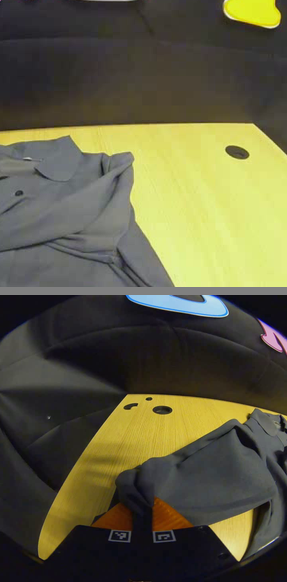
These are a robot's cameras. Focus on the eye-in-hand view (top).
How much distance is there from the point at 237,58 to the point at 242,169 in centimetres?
26.6

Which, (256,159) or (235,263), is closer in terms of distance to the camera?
(235,263)

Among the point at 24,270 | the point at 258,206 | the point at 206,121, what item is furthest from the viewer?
the point at 206,121

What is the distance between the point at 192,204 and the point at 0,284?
313mm

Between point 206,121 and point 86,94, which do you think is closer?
point 86,94

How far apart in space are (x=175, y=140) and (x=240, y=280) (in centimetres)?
37.3

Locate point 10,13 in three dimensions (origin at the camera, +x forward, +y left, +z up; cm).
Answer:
(42.4, 19.6, 26.0)

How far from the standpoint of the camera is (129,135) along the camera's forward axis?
0.642m

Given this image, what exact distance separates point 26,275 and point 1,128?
40.7cm

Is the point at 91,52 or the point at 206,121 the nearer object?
the point at 91,52

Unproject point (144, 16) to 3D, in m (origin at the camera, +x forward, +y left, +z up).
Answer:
(0.503, -0.026, 0.260)

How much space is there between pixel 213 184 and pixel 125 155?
0.170 metres

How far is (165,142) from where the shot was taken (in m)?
0.630

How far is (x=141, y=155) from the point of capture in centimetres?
57.8

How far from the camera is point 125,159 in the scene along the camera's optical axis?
0.483 m

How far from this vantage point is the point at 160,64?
587 millimetres

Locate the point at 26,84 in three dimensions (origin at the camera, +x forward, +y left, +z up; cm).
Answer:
(53.4, 21.9, 13.7)

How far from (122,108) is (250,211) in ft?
1.162

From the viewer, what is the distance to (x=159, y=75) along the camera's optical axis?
60.6 cm

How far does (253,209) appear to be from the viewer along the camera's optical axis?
0.464 metres

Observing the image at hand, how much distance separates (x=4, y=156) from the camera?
52.3 centimetres

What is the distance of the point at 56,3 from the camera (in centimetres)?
43.9

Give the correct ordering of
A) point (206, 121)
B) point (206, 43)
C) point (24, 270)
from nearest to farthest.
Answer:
point (24, 270), point (206, 43), point (206, 121)
